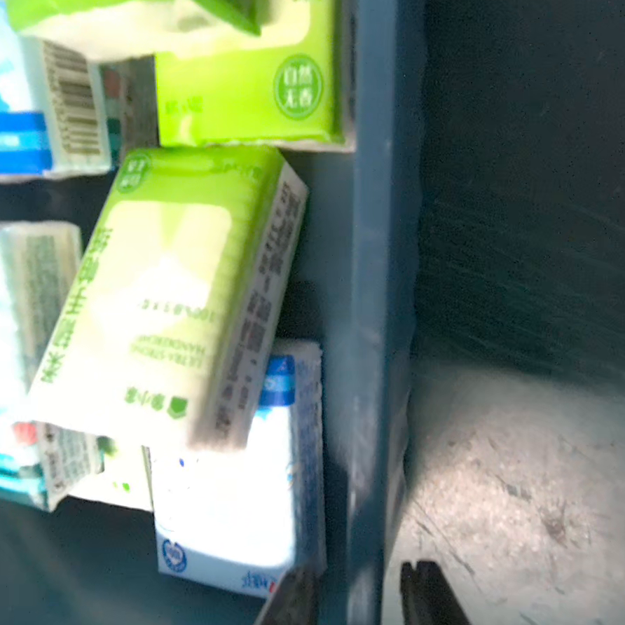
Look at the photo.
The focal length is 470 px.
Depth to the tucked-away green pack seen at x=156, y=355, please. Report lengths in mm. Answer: 103 mm
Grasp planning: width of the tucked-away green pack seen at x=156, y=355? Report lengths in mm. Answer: 48 mm
